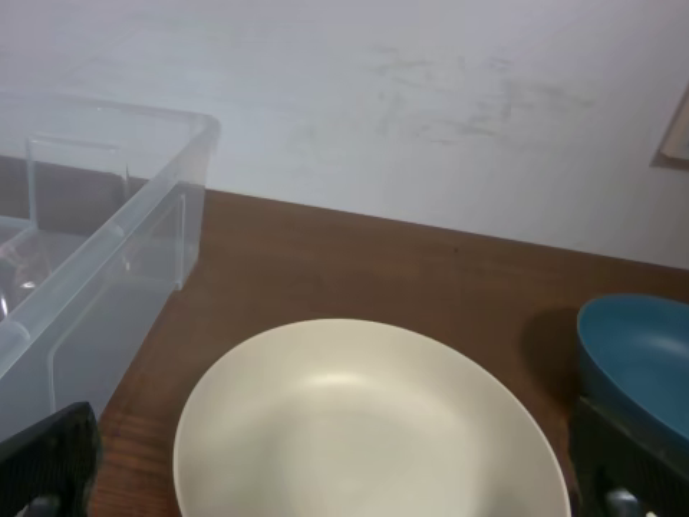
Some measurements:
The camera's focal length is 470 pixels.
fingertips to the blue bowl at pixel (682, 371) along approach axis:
253 millimetres
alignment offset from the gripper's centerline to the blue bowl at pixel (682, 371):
Right: 310 millimetres and down: 185 millimetres
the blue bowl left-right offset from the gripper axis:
Right: 310 millimetres
